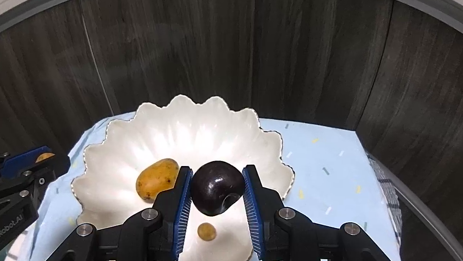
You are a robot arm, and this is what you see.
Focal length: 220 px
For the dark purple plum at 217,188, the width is 3 cm.
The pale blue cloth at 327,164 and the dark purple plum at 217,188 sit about 29 cm from each other.
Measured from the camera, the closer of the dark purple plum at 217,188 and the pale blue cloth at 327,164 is the dark purple plum.
